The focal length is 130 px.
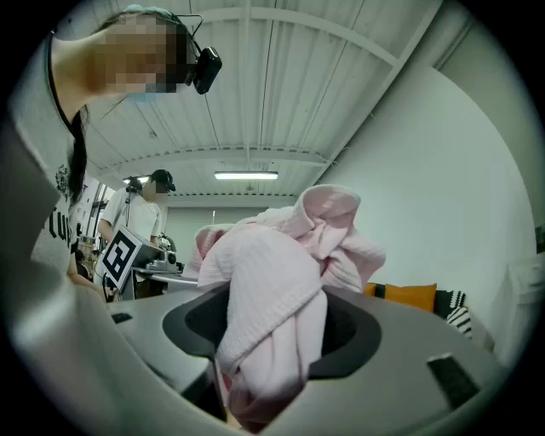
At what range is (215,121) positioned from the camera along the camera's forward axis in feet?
5.167

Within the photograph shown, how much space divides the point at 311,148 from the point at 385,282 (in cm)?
240.7

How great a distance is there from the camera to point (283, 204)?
426.5 centimetres

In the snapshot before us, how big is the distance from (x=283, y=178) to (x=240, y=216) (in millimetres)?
1921

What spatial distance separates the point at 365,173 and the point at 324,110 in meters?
1.084

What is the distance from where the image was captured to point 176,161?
2.019 metres

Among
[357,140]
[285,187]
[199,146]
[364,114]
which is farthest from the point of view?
[285,187]

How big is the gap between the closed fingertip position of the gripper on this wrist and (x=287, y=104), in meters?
2.030

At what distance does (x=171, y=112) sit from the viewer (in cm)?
127.3

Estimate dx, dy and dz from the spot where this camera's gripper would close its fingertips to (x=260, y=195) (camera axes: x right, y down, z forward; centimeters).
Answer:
(-40.2, -74.0, 413.4)

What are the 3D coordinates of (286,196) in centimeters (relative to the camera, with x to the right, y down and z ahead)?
(48.5, -67.6, 434.8)

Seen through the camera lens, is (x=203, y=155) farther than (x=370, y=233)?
Yes

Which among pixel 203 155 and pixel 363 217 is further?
pixel 203 155

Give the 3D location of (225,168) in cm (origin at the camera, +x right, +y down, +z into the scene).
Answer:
(-106.6, -108.3, 271.4)

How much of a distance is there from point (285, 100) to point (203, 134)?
1.413m

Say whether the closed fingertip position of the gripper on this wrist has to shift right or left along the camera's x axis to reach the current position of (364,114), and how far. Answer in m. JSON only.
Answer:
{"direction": "right", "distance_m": 1.237}

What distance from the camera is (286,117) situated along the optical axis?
159.5cm

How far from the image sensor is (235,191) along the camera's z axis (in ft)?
12.738

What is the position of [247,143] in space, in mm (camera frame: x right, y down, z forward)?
(-398, -1155, 1868)

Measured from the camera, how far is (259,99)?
4.328 feet

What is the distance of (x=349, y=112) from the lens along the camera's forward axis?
4.651 feet

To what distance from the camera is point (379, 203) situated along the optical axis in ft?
4.508

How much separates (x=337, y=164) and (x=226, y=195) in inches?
132.83

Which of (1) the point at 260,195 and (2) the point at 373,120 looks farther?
(1) the point at 260,195

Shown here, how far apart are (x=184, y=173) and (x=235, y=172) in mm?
1569

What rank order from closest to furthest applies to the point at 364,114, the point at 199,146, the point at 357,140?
the point at 364,114
the point at 357,140
the point at 199,146

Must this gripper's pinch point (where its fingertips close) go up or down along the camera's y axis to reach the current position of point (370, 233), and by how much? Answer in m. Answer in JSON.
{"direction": "down", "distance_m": 0.194}
